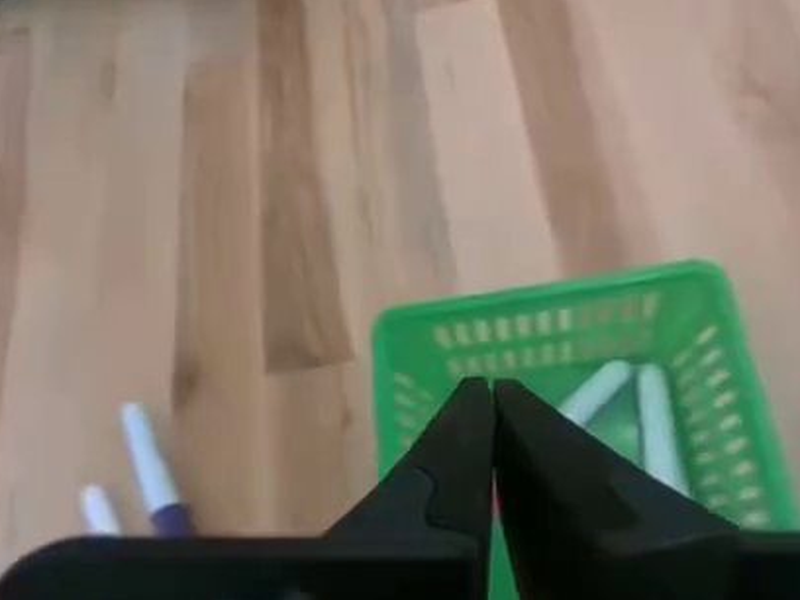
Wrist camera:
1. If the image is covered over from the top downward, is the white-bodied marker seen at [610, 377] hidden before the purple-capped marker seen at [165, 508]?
yes
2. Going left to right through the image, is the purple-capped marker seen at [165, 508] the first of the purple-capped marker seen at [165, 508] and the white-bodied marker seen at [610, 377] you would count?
yes
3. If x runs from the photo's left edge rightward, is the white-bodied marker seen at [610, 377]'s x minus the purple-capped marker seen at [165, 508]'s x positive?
yes
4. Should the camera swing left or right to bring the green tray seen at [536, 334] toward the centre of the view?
right
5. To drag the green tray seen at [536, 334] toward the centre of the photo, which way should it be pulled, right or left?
left
